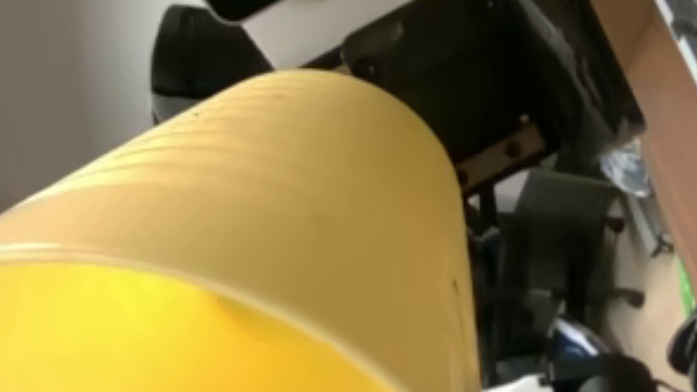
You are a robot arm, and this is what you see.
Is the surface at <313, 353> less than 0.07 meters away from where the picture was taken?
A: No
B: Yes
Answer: A
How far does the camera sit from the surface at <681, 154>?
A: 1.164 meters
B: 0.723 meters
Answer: B
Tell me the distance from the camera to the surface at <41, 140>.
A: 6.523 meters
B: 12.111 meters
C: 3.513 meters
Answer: C
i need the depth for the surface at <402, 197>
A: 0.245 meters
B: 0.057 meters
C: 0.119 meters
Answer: C
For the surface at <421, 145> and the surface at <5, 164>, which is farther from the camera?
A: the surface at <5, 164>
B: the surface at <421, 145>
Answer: A
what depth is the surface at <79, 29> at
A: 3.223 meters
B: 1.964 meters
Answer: A
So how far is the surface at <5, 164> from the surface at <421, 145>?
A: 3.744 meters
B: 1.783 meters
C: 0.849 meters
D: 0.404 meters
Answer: A
